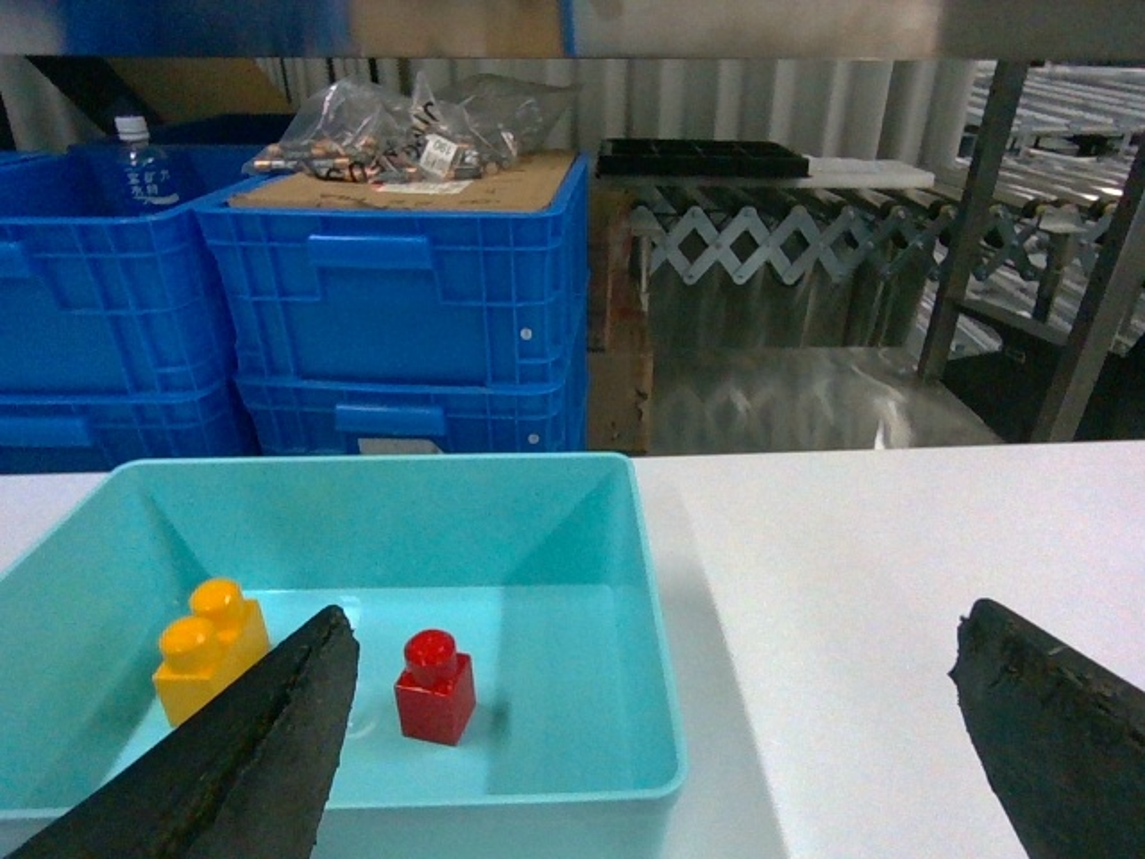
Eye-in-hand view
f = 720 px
Input: Between the small glossy red plastic brick @ (435,693) and the shallow turquoise plastic tray @ (514,553), what's the distance? Roughly is fine.
Output: approx 5 in
Input: I'm wondering whether the small glossy red plastic brick @ (435,693) is less wide than 1 in. Return a boolean.
Output: false
